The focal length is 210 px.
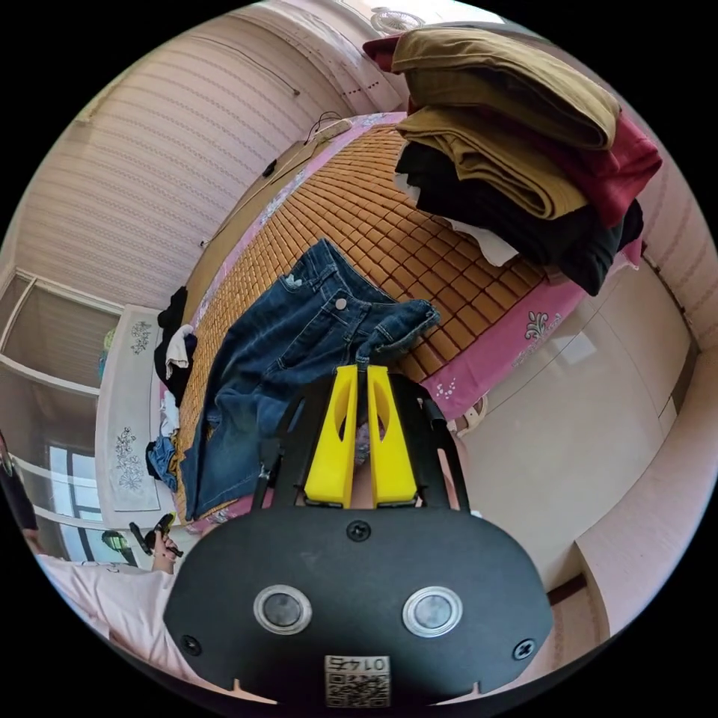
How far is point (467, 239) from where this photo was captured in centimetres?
25.9

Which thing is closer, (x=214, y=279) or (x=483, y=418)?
(x=483, y=418)

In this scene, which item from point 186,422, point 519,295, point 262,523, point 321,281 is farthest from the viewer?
point 186,422

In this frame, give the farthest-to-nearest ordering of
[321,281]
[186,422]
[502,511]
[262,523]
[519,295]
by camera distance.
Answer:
[186,422], [502,511], [321,281], [519,295], [262,523]

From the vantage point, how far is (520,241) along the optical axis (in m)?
0.133

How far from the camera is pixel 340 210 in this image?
1.445 feet

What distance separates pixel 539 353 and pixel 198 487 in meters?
1.306

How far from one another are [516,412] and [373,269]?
0.666m

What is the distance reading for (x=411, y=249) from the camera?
0.308 metres

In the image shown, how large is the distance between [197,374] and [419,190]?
99.7 centimetres

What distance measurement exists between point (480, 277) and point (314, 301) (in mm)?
280

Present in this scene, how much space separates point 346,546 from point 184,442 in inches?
46.18

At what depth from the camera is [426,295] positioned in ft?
0.928

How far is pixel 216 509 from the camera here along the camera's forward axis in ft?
1.646

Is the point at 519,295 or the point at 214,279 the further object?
the point at 214,279

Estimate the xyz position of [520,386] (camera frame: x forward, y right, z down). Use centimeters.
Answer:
(61.0, 55.6, 6.8)

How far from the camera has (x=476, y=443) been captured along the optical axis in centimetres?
65.5

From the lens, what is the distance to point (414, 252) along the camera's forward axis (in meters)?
0.304

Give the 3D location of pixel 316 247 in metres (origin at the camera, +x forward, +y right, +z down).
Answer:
(0.392, -0.094, -0.248)

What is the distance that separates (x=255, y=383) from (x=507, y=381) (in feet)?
2.591

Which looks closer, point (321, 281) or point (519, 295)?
point (519, 295)

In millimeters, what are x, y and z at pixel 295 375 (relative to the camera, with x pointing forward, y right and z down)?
(363, -119, 14)

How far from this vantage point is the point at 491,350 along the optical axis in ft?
0.793
